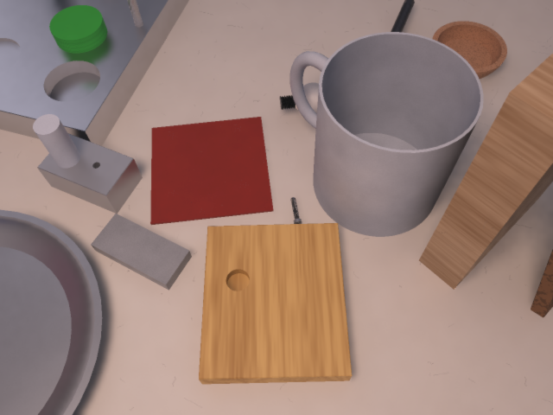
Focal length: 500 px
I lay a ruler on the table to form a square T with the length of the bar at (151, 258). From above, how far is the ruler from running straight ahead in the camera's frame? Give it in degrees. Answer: 28 degrees.
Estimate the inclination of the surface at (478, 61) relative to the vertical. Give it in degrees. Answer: 90 degrees.
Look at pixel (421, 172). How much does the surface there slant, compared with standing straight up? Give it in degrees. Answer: 0 degrees.
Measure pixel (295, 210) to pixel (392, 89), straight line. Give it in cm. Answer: 12 centimeters.
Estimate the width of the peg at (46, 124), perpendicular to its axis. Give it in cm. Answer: 2 centimeters.
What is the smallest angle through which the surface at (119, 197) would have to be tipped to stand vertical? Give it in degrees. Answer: 0 degrees.
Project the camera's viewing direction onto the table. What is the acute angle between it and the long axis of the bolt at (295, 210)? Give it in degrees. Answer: 7 degrees.
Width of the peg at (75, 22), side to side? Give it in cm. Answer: 5 centimeters.
